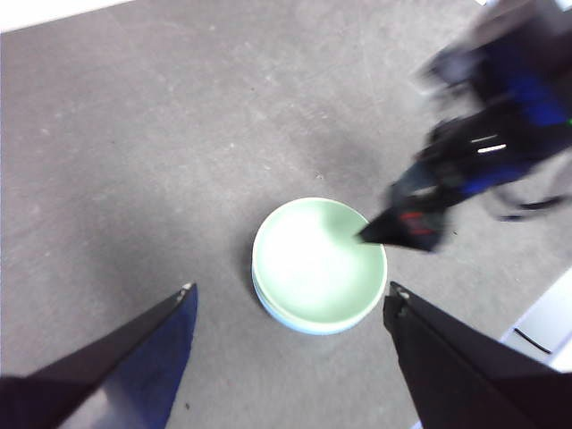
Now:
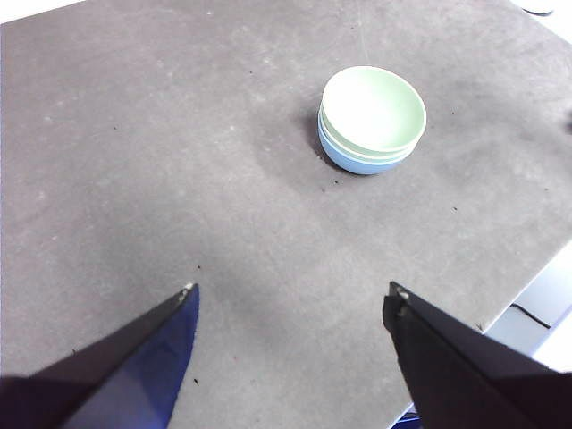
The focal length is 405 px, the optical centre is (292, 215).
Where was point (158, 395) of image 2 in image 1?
on the gripper
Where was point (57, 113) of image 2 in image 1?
[55, 125]
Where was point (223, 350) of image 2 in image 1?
[217, 376]
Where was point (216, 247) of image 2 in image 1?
[213, 267]
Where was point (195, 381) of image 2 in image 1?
[187, 407]
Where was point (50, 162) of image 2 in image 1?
[46, 175]
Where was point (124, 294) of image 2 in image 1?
[117, 314]
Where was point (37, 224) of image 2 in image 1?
[30, 239]
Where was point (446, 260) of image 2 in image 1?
[445, 285]
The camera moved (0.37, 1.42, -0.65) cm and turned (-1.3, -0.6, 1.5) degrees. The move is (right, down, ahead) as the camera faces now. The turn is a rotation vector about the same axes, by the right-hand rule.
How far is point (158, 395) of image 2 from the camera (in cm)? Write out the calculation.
Same point in image 1: it moves with the camera, so can't triangulate
Depth ~ 10.0 cm
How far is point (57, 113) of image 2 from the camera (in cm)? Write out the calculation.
Same point in image 1: (55, 125)
Lens distortion: small
Without the rotation = (55, 125) rotated by (1.3, 0.6, -1.5) degrees = (57, 122)
Shift in y = 122 - 113 = 9 px, too small to triangulate
Depth ~ 55.9 cm
